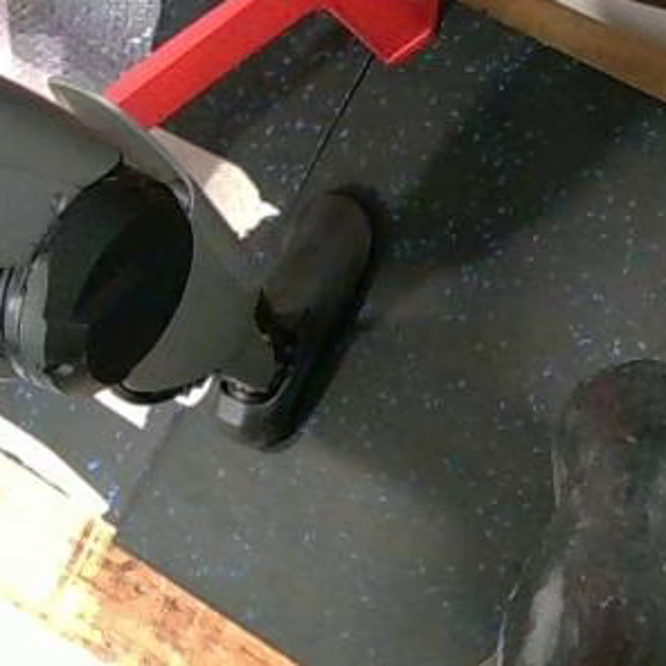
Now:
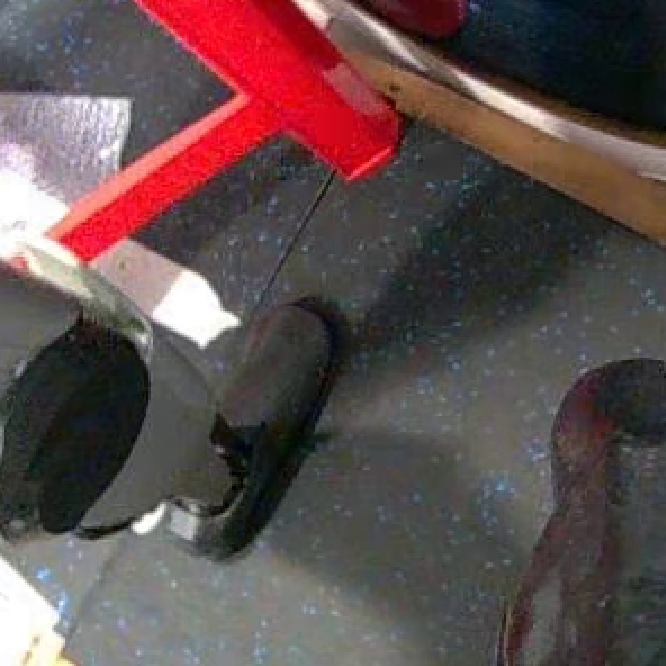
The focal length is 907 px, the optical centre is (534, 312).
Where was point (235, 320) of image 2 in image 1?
[274, 210]
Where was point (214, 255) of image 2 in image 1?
[251, 144]
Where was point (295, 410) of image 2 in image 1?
[338, 299]
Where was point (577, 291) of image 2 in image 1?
[622, 174]
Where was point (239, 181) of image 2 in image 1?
[275, 67]
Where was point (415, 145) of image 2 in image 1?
[454, 27]
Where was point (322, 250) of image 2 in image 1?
[361, 137]
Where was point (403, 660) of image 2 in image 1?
[451, 544]
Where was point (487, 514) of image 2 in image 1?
[533, 400]
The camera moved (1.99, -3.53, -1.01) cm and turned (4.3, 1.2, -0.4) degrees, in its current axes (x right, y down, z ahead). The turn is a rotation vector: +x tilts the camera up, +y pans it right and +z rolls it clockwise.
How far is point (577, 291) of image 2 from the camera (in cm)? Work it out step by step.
Match in image 1: (622, 174)
Lens distortion: small
With the camera's turn undone = (622, 174) rotated by (-4.3, -1.2, 0.4) degrees = (603, 244)
Parallax in y = 244 - 291 = -47 px
Pixels from centre = 244 - 312 = -68 px
Depth = (focal length * move down - pixels from centre * move ahead) / parallax = (907 * (-3.53) - (-68) * (-1.01)) / (-47) = (-3201.71 - 68.68) / (-47) = -3270.39 / (-47) = 69.6 cm
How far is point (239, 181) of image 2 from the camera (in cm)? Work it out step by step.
Match in image 1: (275, 67)
Lens distortion: small
With the camera's turn undone = (275, 67) rotated by (-4.3, -1.2, 0.4) degrees = (260, 136)
Parallax in y = 136 - 181 = -45 px
Pixels from centre = 136 - 312 = -176 px
Depth = (focal length * move down - pixels from centre * move ahead) / parallax = (907 * (-3.53) - (-176) * (-1.01)) / (-45) = (-3201.71 - 177.76) / (-45) = -3379.47 / (-45) = 75.1 cm
